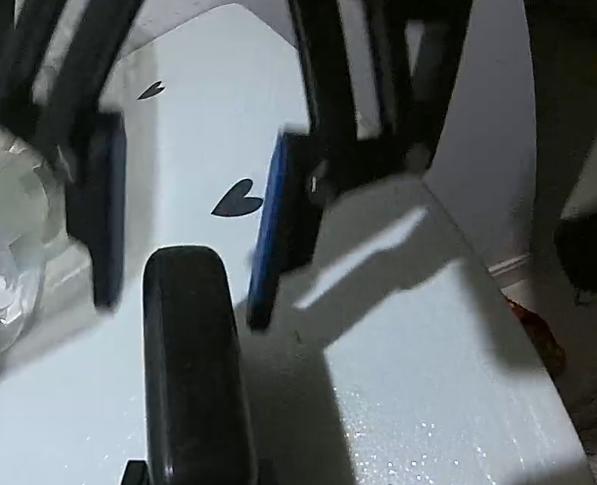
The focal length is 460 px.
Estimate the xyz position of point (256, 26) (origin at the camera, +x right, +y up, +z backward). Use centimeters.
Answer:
(-3.0, 22.6, -43.3)

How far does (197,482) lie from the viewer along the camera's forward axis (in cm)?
8.9

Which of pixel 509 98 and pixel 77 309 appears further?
pixel 509 98

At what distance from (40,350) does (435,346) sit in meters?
0.207

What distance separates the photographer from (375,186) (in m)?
0.220

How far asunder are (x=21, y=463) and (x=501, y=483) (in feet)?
0.699

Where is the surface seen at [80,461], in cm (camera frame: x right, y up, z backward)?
(-9.4, -9.4, -16.5)

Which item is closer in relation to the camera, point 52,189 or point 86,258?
point 86,258

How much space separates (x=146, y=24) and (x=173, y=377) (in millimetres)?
547

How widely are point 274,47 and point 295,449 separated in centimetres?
33.6

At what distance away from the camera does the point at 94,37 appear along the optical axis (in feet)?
0.352

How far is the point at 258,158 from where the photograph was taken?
0.266 meters

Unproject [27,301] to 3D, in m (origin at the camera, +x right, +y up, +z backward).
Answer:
(-0.171, -0.031, -0.250)

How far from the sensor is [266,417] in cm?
15.8

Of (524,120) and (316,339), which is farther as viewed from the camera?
(524,120)

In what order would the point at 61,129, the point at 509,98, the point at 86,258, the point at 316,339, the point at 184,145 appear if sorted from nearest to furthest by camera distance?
the point at 61,129
the point at 316,339
the point at 86,258
the point at 184,145
the point at 509,98

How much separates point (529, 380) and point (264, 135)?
0.205m

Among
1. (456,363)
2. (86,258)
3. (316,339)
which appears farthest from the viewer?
(86,258)

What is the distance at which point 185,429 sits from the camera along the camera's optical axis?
0.098 meters

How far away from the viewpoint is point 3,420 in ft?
0.640

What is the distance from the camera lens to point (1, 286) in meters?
0.241

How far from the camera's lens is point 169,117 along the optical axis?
0.347 m

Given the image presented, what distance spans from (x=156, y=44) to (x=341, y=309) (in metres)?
0.474
